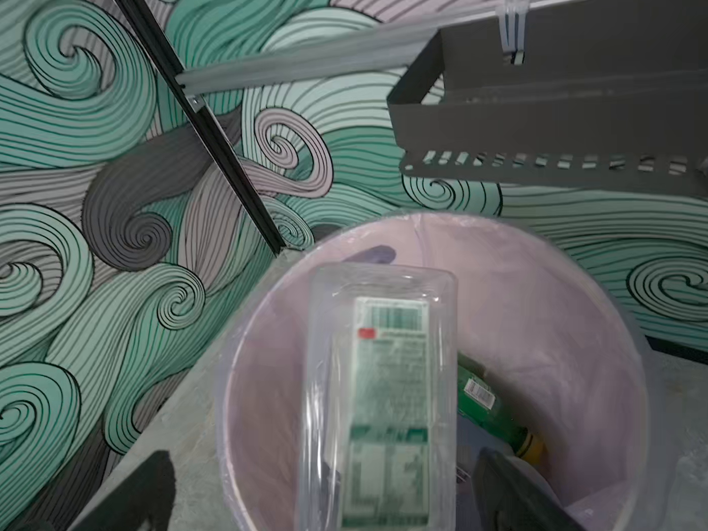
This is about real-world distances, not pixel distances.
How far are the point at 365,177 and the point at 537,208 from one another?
24.8cm

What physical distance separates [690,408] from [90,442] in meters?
0.897

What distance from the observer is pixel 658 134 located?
0.638 ft

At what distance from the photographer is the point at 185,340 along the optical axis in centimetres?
71.4

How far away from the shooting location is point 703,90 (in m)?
0.174

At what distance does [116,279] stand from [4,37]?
0.346 meters

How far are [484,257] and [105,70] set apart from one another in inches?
23.97

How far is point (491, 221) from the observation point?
0.927 feet

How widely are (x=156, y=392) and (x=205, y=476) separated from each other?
0.787ft

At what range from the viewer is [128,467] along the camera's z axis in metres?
0.576

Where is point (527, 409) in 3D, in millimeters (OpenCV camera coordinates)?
(182, 145, 384)

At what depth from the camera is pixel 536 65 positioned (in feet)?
1.011

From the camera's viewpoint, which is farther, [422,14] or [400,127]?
[422,14]

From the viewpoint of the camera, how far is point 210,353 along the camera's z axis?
2.263 feet

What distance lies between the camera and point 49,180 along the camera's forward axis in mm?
476

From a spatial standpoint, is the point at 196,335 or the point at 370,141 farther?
the point at 196,335

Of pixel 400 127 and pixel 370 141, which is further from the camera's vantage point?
pixel 370 141

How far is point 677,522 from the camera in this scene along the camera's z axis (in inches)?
14.46

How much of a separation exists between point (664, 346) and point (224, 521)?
2.108 feet

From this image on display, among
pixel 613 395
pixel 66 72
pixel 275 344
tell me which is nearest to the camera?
pixel 613 395

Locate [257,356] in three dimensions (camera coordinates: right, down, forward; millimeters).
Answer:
(-84, 75, 289)

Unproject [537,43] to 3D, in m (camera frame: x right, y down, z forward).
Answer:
(0.146, -0.167, 0.297)

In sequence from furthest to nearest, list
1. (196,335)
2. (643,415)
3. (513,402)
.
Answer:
1. (196,335)
2. (513,402)
3. (643,415)
